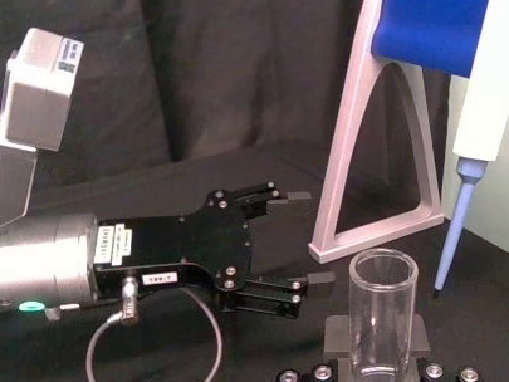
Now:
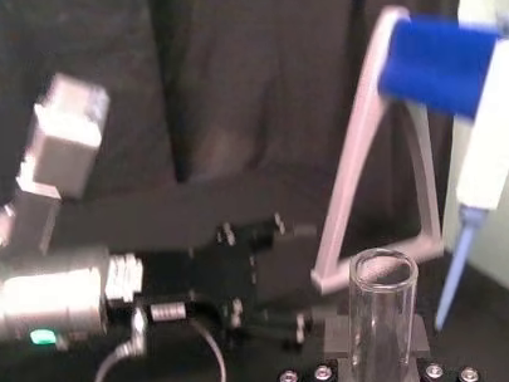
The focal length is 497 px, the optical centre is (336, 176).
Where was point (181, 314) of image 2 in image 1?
[173, 280]
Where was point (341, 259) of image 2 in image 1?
[339, 231]
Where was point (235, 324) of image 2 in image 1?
[228, 286]
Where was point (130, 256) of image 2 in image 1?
[119, 225]
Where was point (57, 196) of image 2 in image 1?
[32, 150]
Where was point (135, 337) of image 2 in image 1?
[125, 304]
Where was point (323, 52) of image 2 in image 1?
[317, 25]
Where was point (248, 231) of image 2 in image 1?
[240, 197]
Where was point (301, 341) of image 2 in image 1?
[296, 302]
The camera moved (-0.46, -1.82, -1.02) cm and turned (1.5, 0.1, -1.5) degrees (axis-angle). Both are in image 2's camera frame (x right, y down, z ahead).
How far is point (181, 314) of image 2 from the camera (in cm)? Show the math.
Match in image 1: (173, 280)
Lens distortion: small
Without the rotation = (173, 280) rotated by (-1.5, -0.1, 1.5) degrees = (168, 289)
Shift in y = 289 - 314 = -25 px
Pixels from centre = 289 - 176 = 113 px
Depth = (focal length * move down - pixels from centre * move ahead) / shift = (497 * (-1.82) - 113 * (-1.02)) / (-25) = (-904.54 - (-115.26)) / (-25) = -789.28 / (-25) = 31.6 cm
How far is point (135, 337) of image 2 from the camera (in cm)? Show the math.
Match in image 1: (125, 304)
Lens distortion: small
Without the rotation = (125, 304) rotated by (-1.5, -0.1, 1.5) degrees = (119, 312)
Shift in y = 312 - 337 = -25 px
Pixels from centre = 312 - 176 = 136 px
Depth = (focal length * move down - pixels from centre * move ahead) / shift = (497 * (-1.82) - 136 * (-1.02)) / (-25) = (-904.54 - (-138.72)) / (-25) = -765.82 / (-25) = 30.6 cm
